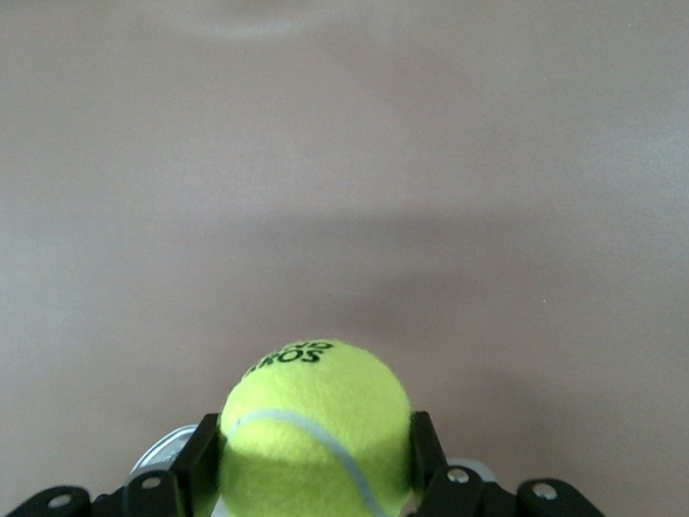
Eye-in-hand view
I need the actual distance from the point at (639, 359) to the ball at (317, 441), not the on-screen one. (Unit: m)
0.350 meters

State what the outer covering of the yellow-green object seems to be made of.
Fuzzy felt

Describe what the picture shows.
A yellow-green tennis ball with black lettering and a pale curved seam sits between two black gripper fingers, with a shiny rounded metallic edge partly visible behind the left finger, against a plain, smooth beige-grey surface.

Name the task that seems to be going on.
Gripping a tennis ball

